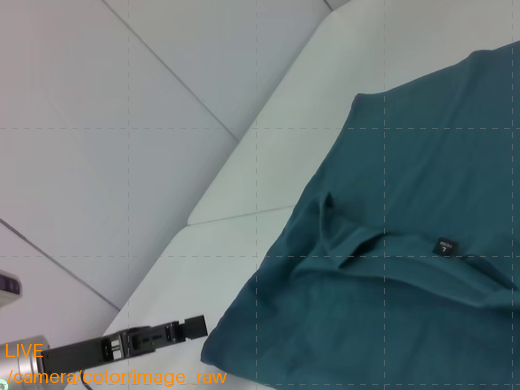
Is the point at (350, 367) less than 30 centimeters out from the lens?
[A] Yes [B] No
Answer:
B
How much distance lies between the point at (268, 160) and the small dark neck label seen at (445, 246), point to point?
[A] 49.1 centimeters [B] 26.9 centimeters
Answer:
A
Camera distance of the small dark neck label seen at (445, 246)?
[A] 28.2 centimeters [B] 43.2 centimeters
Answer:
B
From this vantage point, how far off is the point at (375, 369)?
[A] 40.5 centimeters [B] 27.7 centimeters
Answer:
A
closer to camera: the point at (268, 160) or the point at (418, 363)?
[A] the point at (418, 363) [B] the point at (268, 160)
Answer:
A
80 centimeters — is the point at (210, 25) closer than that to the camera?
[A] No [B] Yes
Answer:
A
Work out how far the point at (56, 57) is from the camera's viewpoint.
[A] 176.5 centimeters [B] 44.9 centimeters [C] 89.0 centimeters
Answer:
C
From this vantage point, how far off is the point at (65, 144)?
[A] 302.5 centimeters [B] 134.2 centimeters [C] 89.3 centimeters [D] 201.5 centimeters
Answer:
C
